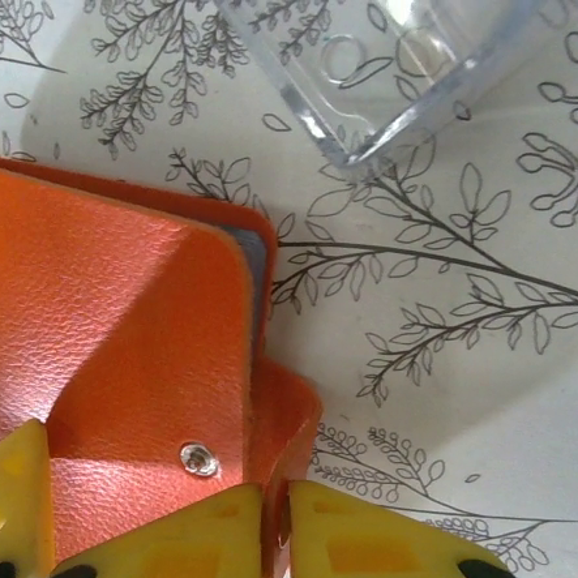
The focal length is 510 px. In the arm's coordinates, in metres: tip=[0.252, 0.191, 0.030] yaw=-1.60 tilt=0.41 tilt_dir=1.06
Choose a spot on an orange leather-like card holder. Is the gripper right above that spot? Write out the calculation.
Orange leather-like card holder: at (121, 299)
Spot straight below the gripper: (301, 463)
Error right in the image ≈ -0.030 m
Error up in the image ≈ 0.037 m
Image right, in the arm's axes = (cos(yaw), sin(yaw)) = (cos(-1.60), sin(-1.60)) = (-0.029, -1.000)
Image up, in the arm's axes = (-sin(yaw), cos(yaw)) = (1.000, -0.029)
Move = error right × image right + error up × image up = -0.030 × (-0.029, -1.000) + 0.037 × (1.000, -0.029) = (0.038, 0.029) m
Goal = tip + move = (0.252, 0.191) + (0.038, 0.029) = (0.290, 0.220) m
Distance to move = √(0.038² + 0.029²) = 0.048 m
Lined up (within 0.02 m)? 0.048 ≥ 0.02, so no
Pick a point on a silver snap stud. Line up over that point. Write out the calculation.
Silver snap stud: at (200, 462)
Spot straight below the gripper: (301, 463)
Error right in the image ≈ -0.018 m
Error up in the image ≈ 0.003 m
Image right, in the arm's axes = (cos(yaw), sin(yaw)) = (cos(-1.60), sin(-1.60)) = (-0.029, -1.000)
Image up, in the arm's axes = (-sin(yaw), cos(yaw)) = (1.000, -0.029)
Move = error right × image right + error up × image up = -0.018 × (-0.029, -1.000) + 0.003 × (1.000, -0.029) = (0.004, 0.018) m
Goal = tip + move = (0.252, 0.191) + (0.004, 0.018) = (0.256, 0.209) m
Distance to move = √(0.004² + 0.018²) = 0.018 m
Already lined up (within 0.02 m)? 0.018 < 0.02, so yes
